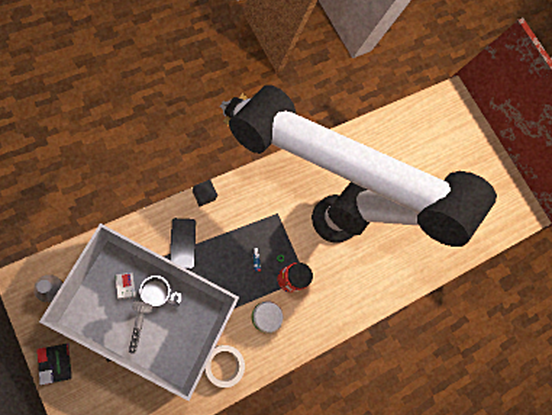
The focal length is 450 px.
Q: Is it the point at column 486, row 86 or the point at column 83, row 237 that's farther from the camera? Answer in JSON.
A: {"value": "point at column 486, row 86"}
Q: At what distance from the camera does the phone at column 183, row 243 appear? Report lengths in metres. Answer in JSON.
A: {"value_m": 1.230}
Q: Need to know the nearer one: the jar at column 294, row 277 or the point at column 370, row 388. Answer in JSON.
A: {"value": "jar at column 294, row 277"}
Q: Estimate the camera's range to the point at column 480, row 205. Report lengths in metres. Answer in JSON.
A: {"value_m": 0.948}
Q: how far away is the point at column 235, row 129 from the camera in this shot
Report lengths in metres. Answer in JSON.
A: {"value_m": 1.050}
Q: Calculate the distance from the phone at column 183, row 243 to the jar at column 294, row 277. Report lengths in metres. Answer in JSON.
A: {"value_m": 0.323}
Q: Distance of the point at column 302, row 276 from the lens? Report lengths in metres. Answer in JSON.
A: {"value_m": 1.198}
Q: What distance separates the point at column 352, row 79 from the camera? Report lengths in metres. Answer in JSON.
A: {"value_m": 2.296}
